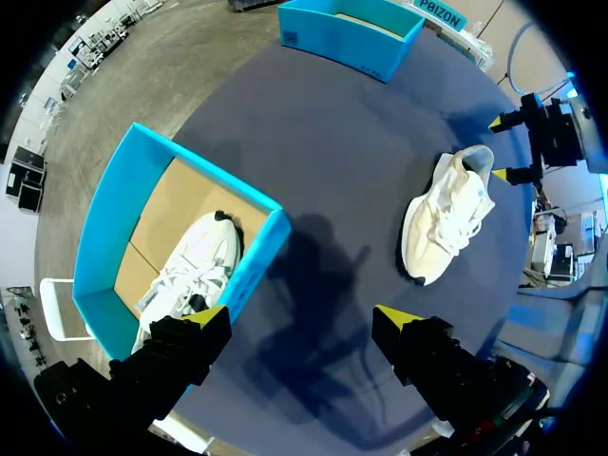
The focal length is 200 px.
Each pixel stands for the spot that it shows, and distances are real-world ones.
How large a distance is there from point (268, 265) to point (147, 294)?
198mm

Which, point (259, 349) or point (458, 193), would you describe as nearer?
point (458, 193)

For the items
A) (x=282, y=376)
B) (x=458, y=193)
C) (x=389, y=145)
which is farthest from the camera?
(x=389, y=145)

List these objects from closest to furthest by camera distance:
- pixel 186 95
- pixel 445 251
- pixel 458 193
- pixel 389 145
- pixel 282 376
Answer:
pixel 458 193, pixel 445 251, pixel 282 376, pixel 389 145, pixel 186 95

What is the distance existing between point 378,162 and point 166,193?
41.1 cm

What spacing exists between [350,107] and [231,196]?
0.960 ft

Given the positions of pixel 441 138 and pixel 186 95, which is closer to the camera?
pixel 441 138

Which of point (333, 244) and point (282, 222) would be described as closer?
point (282, 222)

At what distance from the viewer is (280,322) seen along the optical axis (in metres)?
0.31

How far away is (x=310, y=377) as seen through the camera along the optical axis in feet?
0.99

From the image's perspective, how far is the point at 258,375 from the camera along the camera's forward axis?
0.993 feet

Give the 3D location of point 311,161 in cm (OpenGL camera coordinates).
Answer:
(1.5, 12.5, -33.6)

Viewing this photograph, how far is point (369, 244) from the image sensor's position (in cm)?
32.3

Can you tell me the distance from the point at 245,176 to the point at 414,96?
0.44m

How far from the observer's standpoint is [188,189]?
327mm

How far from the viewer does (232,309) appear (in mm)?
227

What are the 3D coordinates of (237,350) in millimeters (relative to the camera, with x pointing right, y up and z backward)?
(-117, -214, -308)

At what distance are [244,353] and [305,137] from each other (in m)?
0.41

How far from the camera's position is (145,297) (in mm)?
209

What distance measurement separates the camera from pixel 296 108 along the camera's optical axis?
34.6 cm

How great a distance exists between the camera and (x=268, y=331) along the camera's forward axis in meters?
0.31

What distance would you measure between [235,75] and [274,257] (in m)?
0.44

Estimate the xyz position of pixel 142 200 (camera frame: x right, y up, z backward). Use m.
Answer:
(-0.326, 0.065, -0.310)
